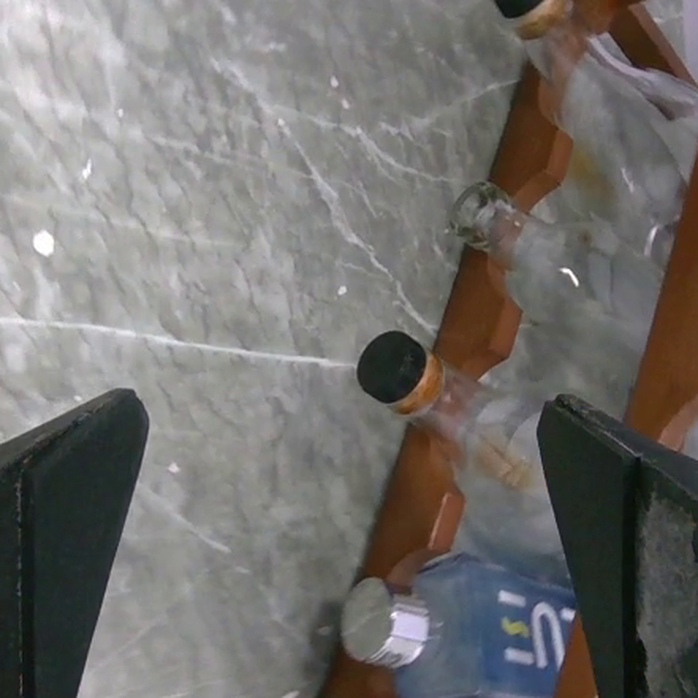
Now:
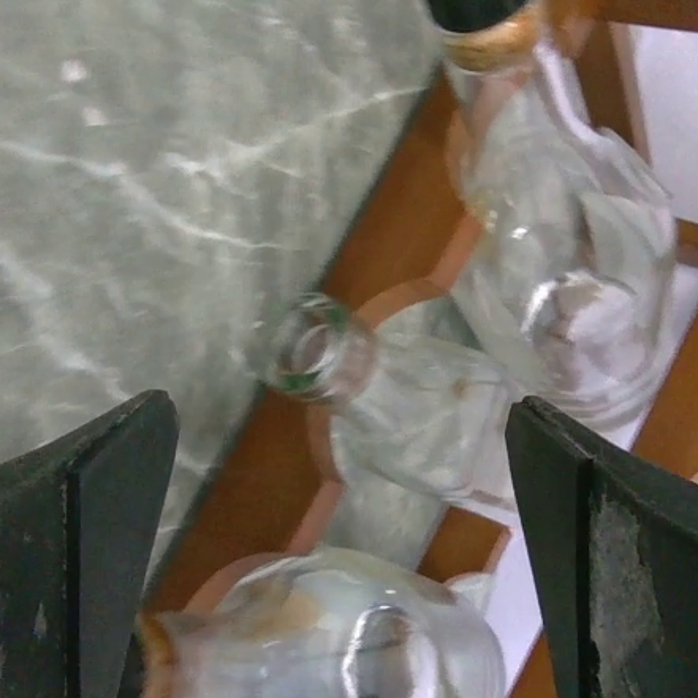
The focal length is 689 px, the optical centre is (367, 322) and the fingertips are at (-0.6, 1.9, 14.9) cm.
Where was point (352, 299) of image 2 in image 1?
[506, 190]
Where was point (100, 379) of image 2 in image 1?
[367, 252]
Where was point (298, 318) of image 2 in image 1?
[475, 196]
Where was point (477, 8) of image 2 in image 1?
[525, 0]
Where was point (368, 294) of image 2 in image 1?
[511, 195]
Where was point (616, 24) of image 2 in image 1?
[631, 6]
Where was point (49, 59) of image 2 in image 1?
[325, 76]
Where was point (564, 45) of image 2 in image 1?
[598, 25]
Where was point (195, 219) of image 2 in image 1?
[399, 160]
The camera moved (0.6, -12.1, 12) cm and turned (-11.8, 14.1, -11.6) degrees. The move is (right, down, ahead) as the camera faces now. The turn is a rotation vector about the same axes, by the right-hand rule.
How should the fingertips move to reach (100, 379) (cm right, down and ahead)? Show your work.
Match in image 1: (367, 252)
Lens distortion: small
With the camera's turn undone = (367, 252) rotated by (11.8, -14.1, 11.6) degrees = (221, 83)
Shift in y = 83 − 379 = -296 px
Pixels from centre = 83 − 322 = -239 px
Depth = (focal length × move down − pixels from centre × move ahead) ÷ shift = (689 × (-12.1) − (-239) × 12) ÷ (-296) = (-8336.9 − (-2868)) ÷ (-296) = -5468.9 ÷ (-296) = 18.5 cm
Right of the camera = (x − centre x) × depth ÷ focal length = (100 − 367) × 18.5 ÷ 689 = -7.2 cm
Down from the camera = (y − centre y) × depth ÷ focal length = (379 − 322) × 18.5 ÷ 689 = 1.5 cm
From the fingertips = (right, down, depth) − fingertips = (-7.2, 1.5, 18.5) − (-0.6, 1.9, 14.9) = (-6.6, -0.4, 3.6) cm
If I closed now, would that point be between the fingertips? no
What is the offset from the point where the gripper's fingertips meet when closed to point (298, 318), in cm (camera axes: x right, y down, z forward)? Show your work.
Match in image 1: (475, 196)
Lens distortion: small
With the camera's turn undone = (475, 196) rotated by (11.8, -14.1, 11.6) degrees = (345, 53)
Shift in y = 53 − 318 = -265 px
Pixels from centre = 53 − 322 = -269 px
Depth = (focal length × move down − pixels from centre × move ahead) ÷ shift = (689 × (-12.1) − (-269) × 12) ÷ (-265) = (-8336.9 − (-3228)) ÷ (-265) = -5108.9 ÷ (-265) = 19.3 cm
Right of the camera = (x − centre x) × depth ÷ focal length = (298 − 367) × 19.3 ÷ 689 = -1.9 cm
Down from the camera = (y − centre y) × depth ÷ focal length = (318 − 322) × 19.3 ÷ 689 = -0.1 cm
From the fingertips = (right, down, depth) − fingertips = (-1.9, -0.1, 19.3) − (-0.6, 1.9, 14.9) = (-1.3, -2.0, 4.4) cm
If I closed now, would that point be between the fingertips? no
